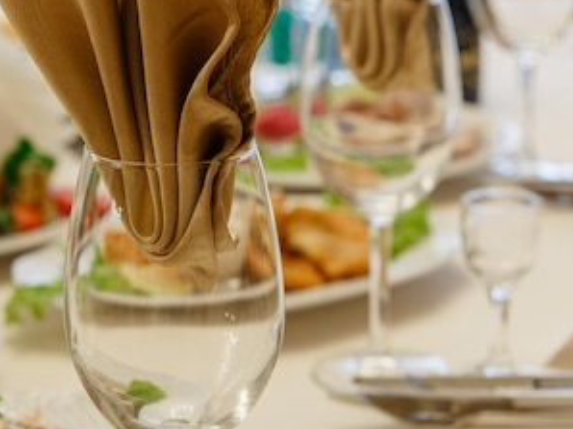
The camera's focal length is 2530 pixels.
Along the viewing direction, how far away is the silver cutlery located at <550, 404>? 1.31 m
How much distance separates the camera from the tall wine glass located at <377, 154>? 1.38 m
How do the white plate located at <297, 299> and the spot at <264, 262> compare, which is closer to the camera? The spot at <264, 262>
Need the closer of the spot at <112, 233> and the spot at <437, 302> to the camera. The spot at <112, 233>
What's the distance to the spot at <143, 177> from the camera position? 1.11 m
